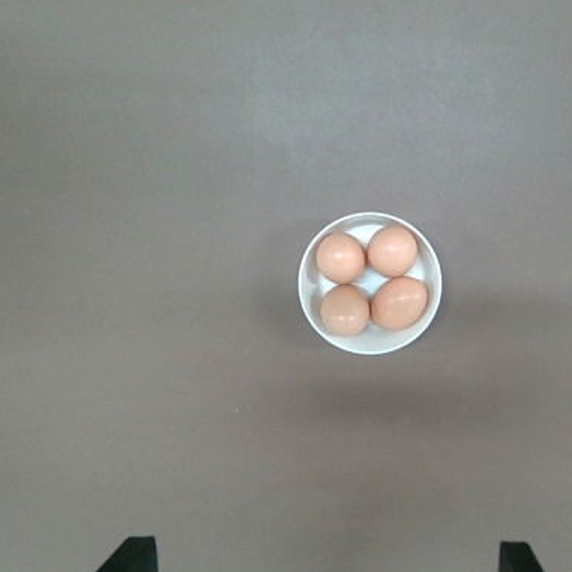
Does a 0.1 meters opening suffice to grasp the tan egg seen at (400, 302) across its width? Yes
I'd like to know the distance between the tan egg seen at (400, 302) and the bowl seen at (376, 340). 0.041 meters
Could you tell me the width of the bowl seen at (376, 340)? 0.120 meters
